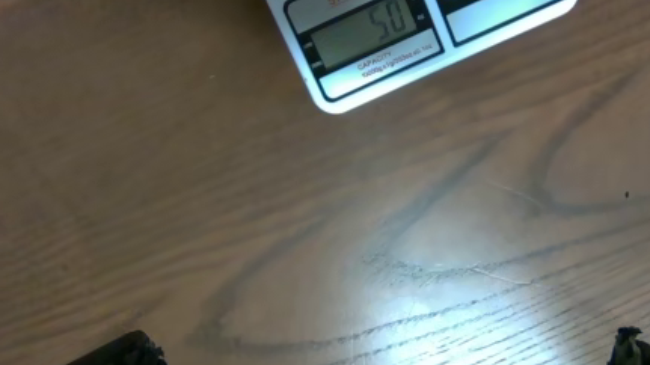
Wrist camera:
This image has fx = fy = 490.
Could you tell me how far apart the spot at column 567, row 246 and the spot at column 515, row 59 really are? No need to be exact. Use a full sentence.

Taking depth into account, the spot at column 567, row 246 and the spot at column 515, row 59 are 11 centimetres apart.

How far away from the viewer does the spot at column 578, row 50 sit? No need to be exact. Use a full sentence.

The camera's distance to the spot at column 578, row 50 comes out to 26 centimetres.

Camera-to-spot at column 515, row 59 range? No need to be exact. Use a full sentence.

The depth at the spot at column 515, row 59 is 26 centimetres.

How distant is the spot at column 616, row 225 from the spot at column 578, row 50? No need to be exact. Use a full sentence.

The estimated distance from the spot at column 616, row 225 to the spot at column 578, row 50 is 10 centimetres.

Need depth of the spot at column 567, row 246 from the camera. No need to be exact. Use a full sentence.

From where the picture was taken, the spot at column 567, row 246 is about 27 centimetres away.

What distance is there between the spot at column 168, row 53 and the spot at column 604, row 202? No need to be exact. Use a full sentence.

From the spot at column 168, row 53 to the spot at column 604, row 202 it is 26 centimetres.

